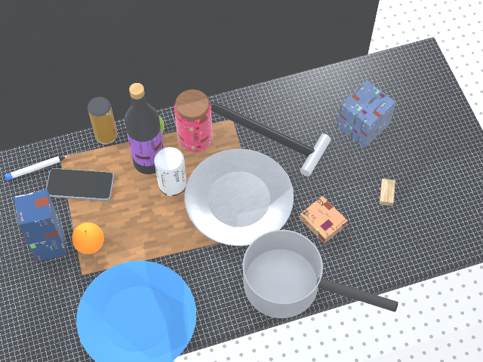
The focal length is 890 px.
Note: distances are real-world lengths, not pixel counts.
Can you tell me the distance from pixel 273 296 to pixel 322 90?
1.842 ft

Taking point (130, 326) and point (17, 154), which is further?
point (17, 154)

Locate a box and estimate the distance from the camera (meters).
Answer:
(365, 113), 2.070 meters

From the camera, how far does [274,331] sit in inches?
112.22

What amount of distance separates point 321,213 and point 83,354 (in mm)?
610

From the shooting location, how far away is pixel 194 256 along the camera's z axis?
200.6 cm

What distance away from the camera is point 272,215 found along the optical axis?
204.3 centimetres

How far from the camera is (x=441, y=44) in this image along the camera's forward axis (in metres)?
3.39

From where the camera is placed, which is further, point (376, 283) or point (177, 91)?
point (177, 91)

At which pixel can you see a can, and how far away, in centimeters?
(102, 120), 204.3 centimeters

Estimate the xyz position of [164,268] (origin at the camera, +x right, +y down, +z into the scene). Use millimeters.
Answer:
(-169, 192, 1971)

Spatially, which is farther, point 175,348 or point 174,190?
point 174,190

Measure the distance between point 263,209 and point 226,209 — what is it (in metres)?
0.09

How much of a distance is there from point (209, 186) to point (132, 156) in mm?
191

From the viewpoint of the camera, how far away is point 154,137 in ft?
6.48

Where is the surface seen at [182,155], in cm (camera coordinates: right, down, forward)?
(-13.2, -5.6, 198.7)

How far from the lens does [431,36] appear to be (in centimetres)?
340.5

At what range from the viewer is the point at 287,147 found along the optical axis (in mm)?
2130

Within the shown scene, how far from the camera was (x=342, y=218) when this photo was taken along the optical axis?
202.2 centimetres
